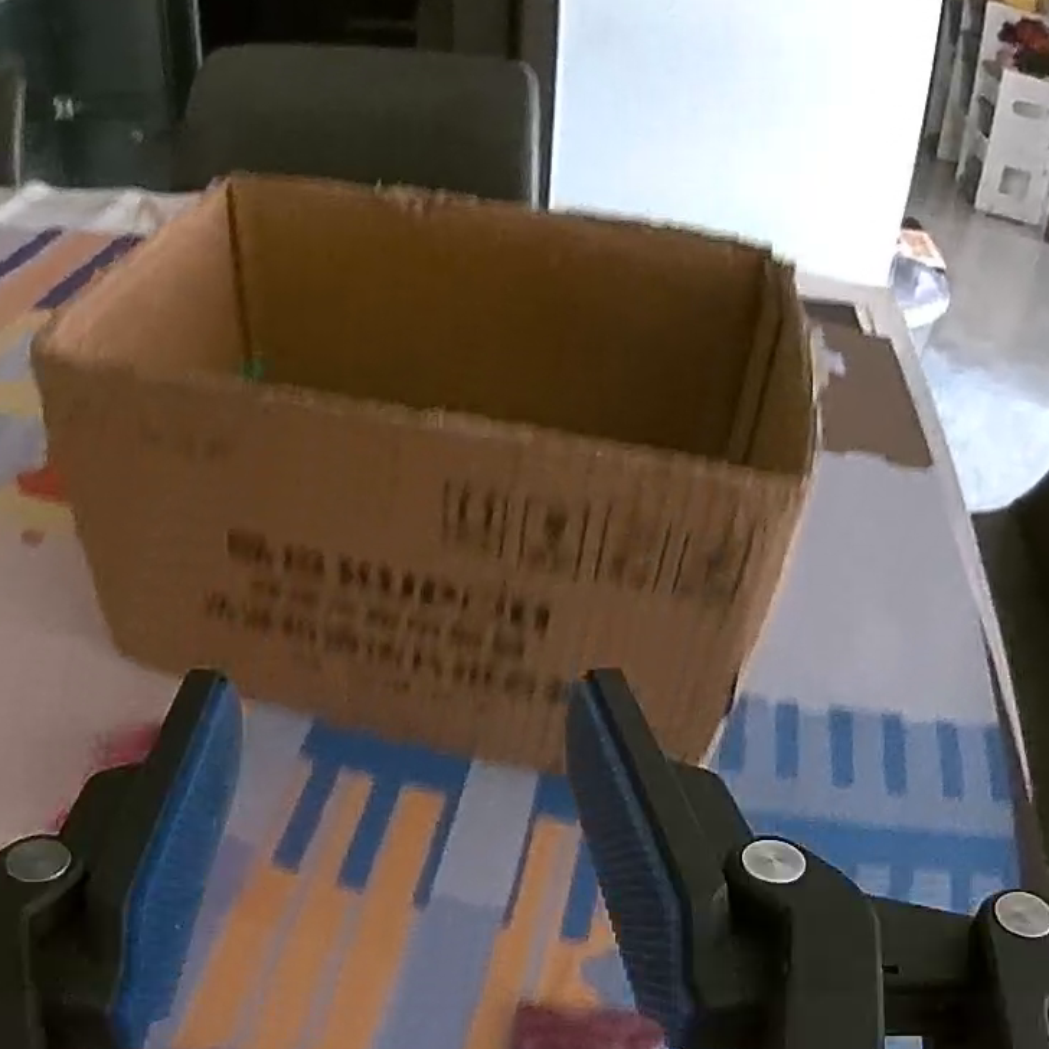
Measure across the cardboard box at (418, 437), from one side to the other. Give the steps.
Physical size: about 20.5 cm
Opposite edges: (376, 731), (453, 197)
Apparent size = sqrt((453 - 376)^2 + (731 - 197)^2) = 540 px
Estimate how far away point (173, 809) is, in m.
0.085
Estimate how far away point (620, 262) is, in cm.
32.9
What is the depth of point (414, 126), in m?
0.801
